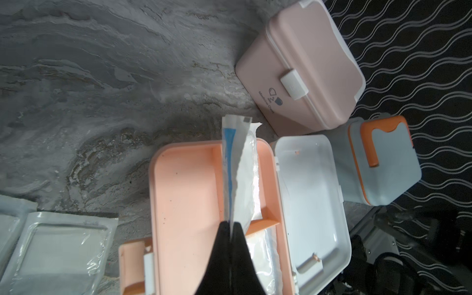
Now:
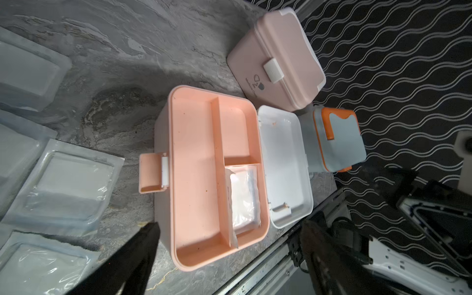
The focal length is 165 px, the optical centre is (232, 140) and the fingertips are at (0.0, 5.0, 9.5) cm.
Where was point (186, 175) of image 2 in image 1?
[182, 257]
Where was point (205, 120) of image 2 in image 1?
[205, 173]
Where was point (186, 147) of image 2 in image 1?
[180, 219]
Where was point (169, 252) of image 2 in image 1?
out of view
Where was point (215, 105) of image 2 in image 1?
[217, 154]
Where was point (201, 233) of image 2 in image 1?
out of view
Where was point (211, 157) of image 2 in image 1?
[215, 223]
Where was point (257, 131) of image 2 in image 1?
[275, 178]
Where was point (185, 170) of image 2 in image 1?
[181, 251]
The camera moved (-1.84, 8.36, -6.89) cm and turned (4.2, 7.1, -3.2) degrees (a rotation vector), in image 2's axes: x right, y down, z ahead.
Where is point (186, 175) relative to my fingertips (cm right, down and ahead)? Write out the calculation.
Match in image 1: (182, 257)
Lens distortion: small
With the camera's turn undone = (182, 257) rotated by (-4.2, -7.1, 3.2) degrees = (147, 279)
Parallax in y = 279 − 175 = 104 px
Pixels from centre = 279 − 140 = 139 px
Depth = (focal length × move down − pixels from centre × move ahead) / parallax = (165 × 8.36 − 139 × (-6.89)) / 104 = (1379.4 − (-957.71)) / 104 = 2337.11 / 104 = 22.5 cm
Right of the camera ≈ -6.3 cm
Down from the camera ≈ 4.5 cm
From the fingertips = (right, down, depth) − fingertips = (-6.3, 4.5, 22.5) − (0.0, 5.0, 9.5) = (-6.3, -0.5, 13.0) cm
Between the fingers? no
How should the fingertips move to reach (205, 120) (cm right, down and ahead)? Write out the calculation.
Match in image 1: (205, 173)
Lens distortion: small
With the camera's turn undone = (205, 173) rotated by (-4.2, -7.1, 3.2) degrees = (181, 185)
Parallax in y = 185 − 120 = 65 px
Pixels from centre = 185 − 140 = 45 px
Depth = (focal length × move down − pixels from centre × move ahead) / parallax = (165 × 8.36 − 45 × (-6.89)) / 65 = (1379.4 − (-310.05)) / 65 = 1689.45 / 65 = 26.0 cm
Right of the camera ≈ -4.2 cm
Down from the camera ≈ -2.9 cm
From the fingertips = (right, down, depth) − fingertips = (-4.2, -2.9, 26.0) − (0.0, 5.0, 9.5) = (-4.2, -7.9, 16.5) cm
Between the fingers? no
